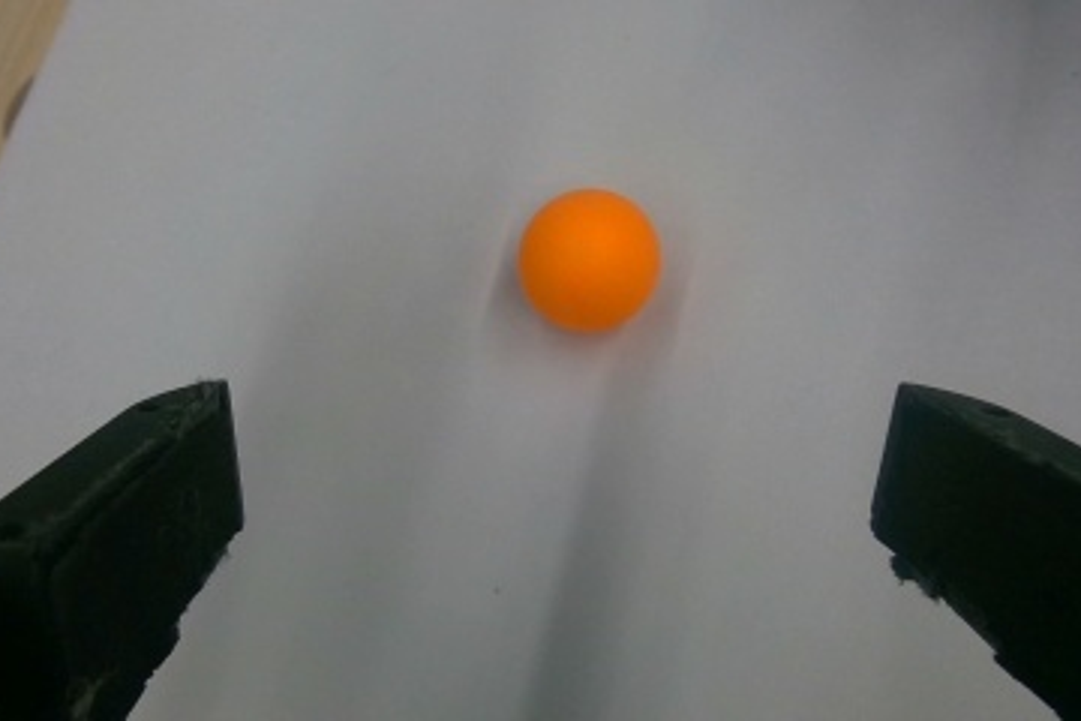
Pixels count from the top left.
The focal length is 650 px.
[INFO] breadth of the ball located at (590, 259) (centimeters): 4.0
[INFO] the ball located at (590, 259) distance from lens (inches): 6.9
